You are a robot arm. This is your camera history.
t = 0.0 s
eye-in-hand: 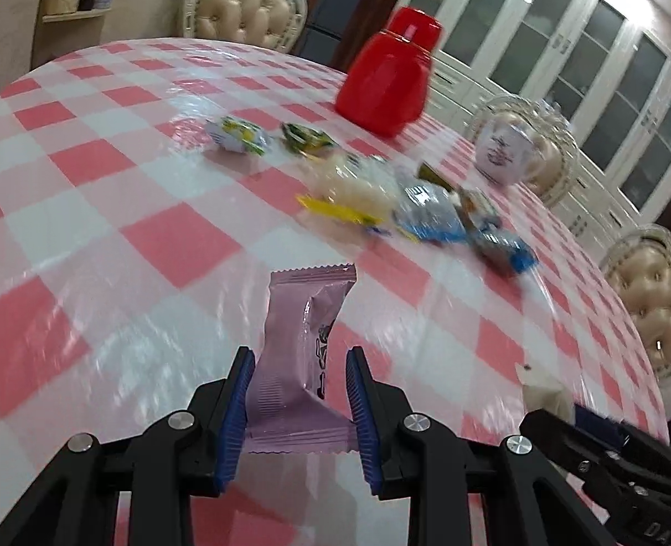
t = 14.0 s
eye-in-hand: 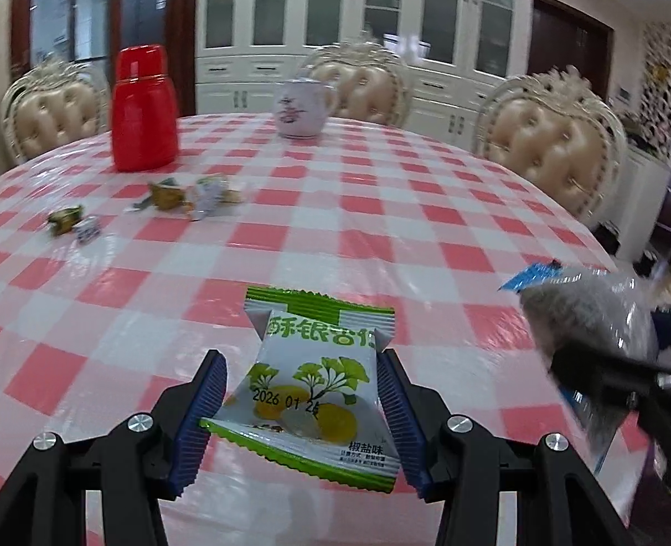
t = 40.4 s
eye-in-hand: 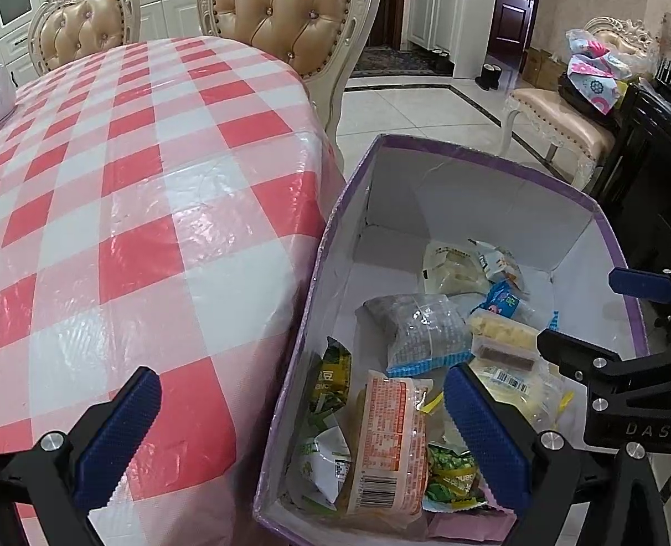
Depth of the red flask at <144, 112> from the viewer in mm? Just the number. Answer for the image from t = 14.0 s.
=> 470
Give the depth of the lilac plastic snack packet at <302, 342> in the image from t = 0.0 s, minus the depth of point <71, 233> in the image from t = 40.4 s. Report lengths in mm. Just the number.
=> -86
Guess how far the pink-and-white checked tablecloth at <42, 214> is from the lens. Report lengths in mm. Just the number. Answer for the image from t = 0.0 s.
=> 146
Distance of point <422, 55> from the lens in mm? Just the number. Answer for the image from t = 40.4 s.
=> 2736
